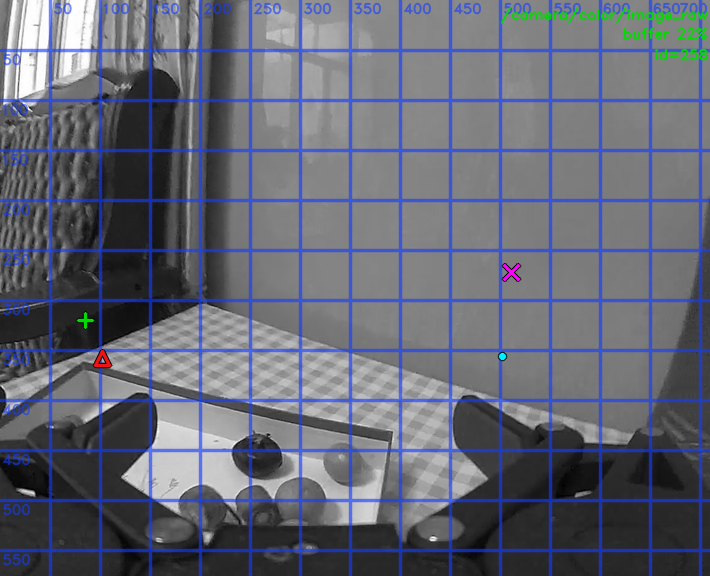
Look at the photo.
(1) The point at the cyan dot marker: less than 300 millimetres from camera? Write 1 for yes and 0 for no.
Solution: 0
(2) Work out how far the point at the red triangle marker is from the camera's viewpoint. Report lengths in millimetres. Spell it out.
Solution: Five hundred twenty-three millimetres
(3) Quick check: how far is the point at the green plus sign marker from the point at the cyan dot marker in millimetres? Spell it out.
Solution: Five hundred ninety millimetres
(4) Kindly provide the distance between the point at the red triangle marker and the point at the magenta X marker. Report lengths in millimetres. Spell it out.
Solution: Five hundred twenty-five millimetres
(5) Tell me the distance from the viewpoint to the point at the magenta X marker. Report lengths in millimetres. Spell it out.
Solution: Five hundred forty-one millimetres
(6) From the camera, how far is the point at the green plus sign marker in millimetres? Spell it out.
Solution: Five hundred ninety-eight millimetres
